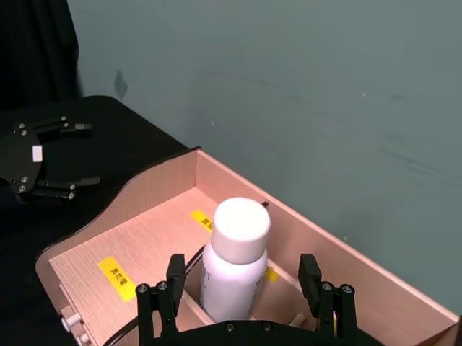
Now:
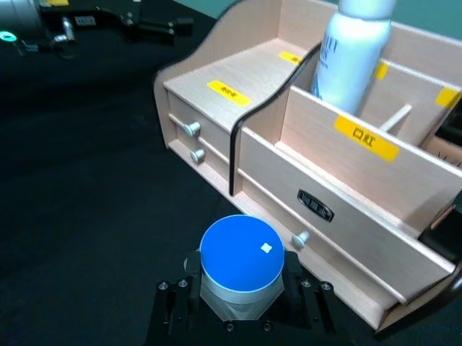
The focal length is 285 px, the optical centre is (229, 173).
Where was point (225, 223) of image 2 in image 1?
out of view
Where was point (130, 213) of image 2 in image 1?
out of view
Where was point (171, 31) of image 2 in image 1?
[71, 195]
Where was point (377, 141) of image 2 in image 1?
out of view
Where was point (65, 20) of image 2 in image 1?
out of view
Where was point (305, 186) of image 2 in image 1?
out of view
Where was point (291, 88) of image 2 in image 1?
hidden
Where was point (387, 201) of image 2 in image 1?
out of view
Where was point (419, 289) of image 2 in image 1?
out of view
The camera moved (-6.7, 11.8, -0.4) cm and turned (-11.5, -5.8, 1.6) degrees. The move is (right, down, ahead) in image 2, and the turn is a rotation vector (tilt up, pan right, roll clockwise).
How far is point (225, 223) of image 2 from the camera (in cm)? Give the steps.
Match in image 1: out of view, so can't triangulate
Estimated depth ≈ 16.5 cm
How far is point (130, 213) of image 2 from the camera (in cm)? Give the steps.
Match in image 1: out of view, so can't triangulate
Estimated depth ≈ 27.4 cm
